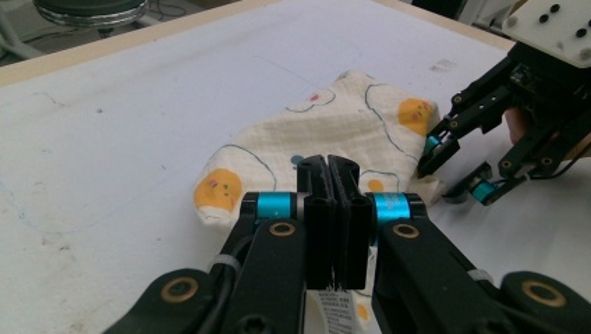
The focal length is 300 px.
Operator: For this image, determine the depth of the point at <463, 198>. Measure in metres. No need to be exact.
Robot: approximately 0.24 metres
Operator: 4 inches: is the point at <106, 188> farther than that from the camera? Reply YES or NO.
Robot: YES
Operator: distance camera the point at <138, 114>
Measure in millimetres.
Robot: approximately 287 millimetres
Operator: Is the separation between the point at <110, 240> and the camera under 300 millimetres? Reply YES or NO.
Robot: YES
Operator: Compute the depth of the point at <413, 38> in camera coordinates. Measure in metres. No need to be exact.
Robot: approximately 0.48 metres
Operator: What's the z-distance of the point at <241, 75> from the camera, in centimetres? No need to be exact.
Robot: approximately 35 centimetres
